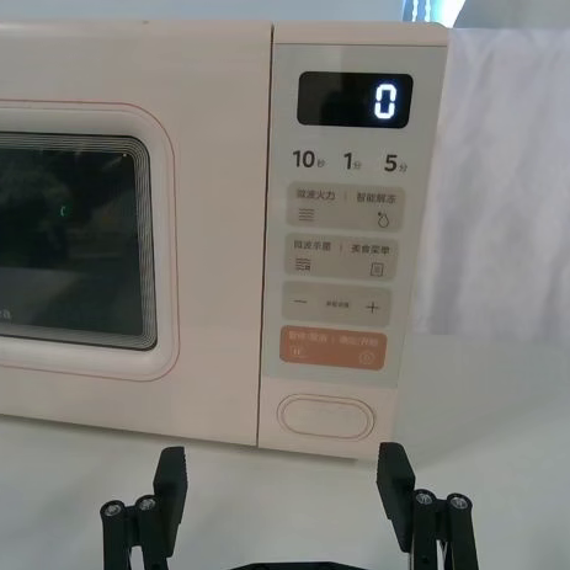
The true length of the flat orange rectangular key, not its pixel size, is 58 millimeters.
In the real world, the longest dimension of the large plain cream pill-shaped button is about 57 millimeters.
